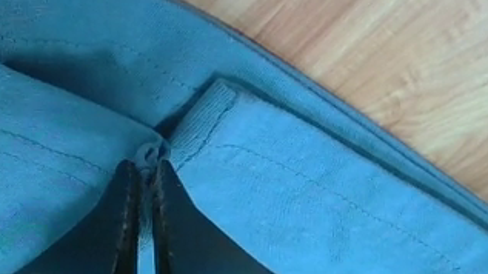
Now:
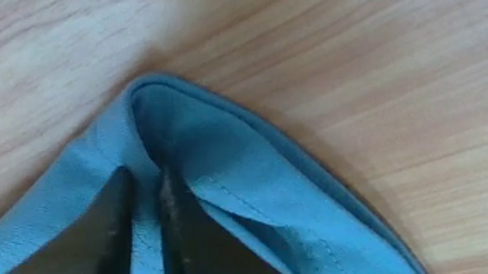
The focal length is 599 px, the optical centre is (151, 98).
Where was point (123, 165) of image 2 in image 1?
moved
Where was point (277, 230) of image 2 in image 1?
[55, 45]
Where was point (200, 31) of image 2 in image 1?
out of view
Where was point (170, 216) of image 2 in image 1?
on the gripper
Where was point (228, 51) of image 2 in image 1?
out of view
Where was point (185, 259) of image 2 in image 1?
on the gripper
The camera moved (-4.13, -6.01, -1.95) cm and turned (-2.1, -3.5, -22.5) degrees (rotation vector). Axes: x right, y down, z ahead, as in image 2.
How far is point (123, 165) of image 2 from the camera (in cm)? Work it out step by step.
In image 1: it moved, so can't triangulate
Depth ~ 15.4 cm
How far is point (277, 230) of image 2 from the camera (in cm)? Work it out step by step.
In image 1: (55, 45)
Lens distortion: small
Corrected for the turn = (55, 45) rotated by (2.1, 3.5, 22.5) degrees = (123, -2)
Disparity in y = -2 - 230 = -232 px
Pixels from centre = -2 - 98 = -100 px
Depth = (focal length * move down - pixels from centre * move ahead) / disparity = (599 * (-6.01) - (-100) * (-1.95)) / (-232) = (-3599.99 - 195) / (-232) = -3794.99 / (-232) = 16.4 cm
